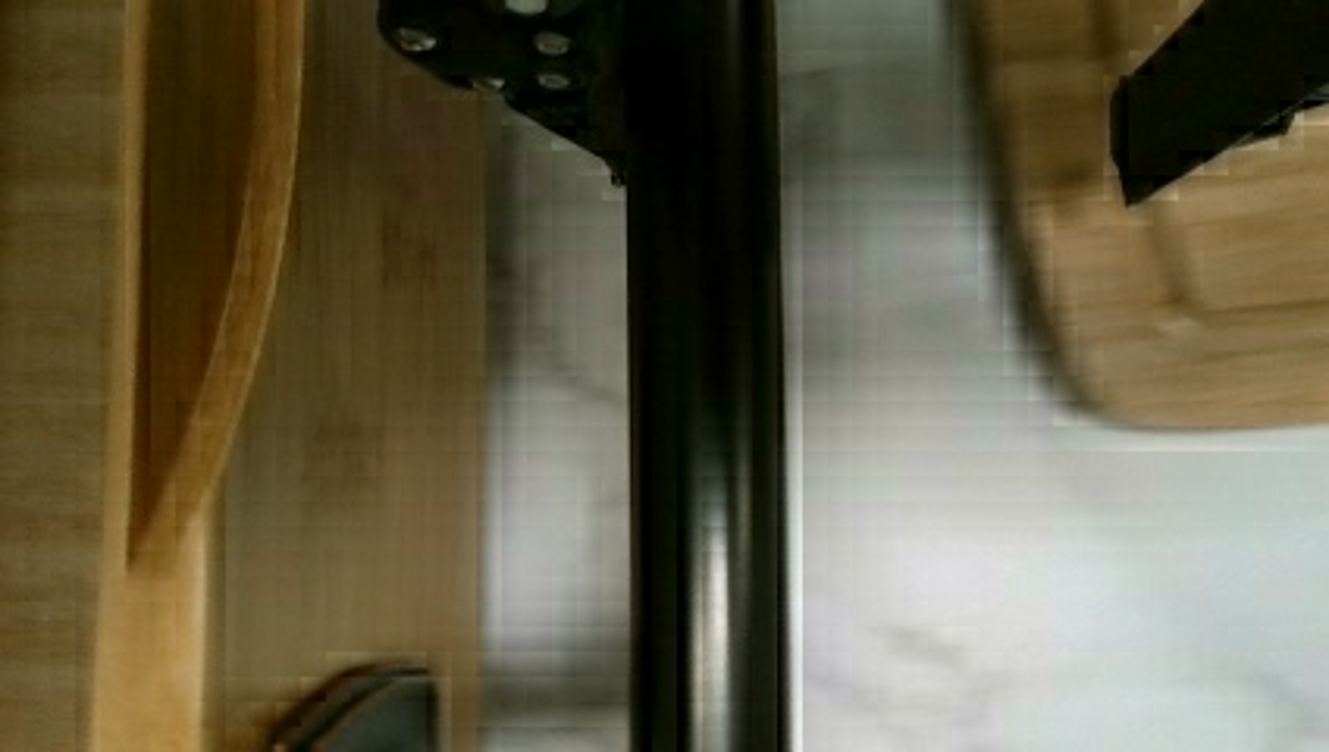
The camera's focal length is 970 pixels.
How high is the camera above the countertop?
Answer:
about 8.5 inches
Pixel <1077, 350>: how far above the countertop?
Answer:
about 0.7 inches
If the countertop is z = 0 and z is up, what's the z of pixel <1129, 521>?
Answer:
about 0.0 inches
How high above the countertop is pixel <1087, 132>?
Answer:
about 0.7 inches
